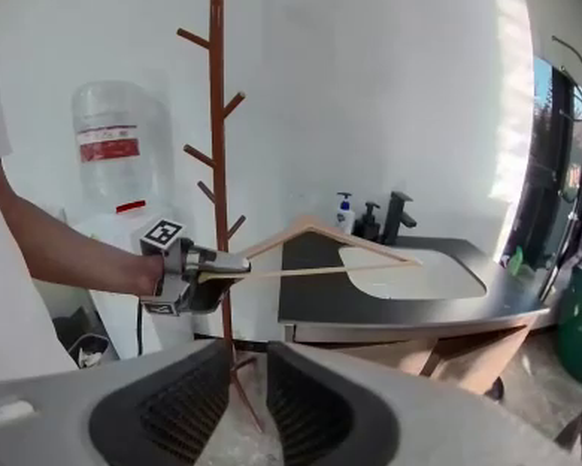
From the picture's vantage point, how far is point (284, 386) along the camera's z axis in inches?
3.48

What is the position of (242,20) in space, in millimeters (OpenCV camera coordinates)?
(-131, -713, 572)

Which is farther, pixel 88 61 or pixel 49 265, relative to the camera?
pixel 88 61

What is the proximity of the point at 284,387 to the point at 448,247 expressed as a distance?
973 millimetres

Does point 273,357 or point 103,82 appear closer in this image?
point 273,357

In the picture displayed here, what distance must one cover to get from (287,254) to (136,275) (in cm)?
46.5

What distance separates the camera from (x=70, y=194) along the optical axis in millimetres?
775

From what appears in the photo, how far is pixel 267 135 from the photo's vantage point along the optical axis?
2.420 ft

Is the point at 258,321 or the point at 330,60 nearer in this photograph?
the point at 330,60

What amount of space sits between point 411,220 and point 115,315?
1.157m

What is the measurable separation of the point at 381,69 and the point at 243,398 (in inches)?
53.20

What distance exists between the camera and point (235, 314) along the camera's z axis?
1.068 metres

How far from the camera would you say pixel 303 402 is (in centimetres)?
7.7

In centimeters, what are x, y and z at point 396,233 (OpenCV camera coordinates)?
(38.7, 0.4, 81.5)

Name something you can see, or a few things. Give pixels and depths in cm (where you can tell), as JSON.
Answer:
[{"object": "coat rack", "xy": [217, 69], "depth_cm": 42.5}, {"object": "hanger", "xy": [323, 238]}]

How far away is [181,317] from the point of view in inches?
37.81

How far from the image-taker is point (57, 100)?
0.585 m

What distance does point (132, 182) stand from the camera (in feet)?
2.067
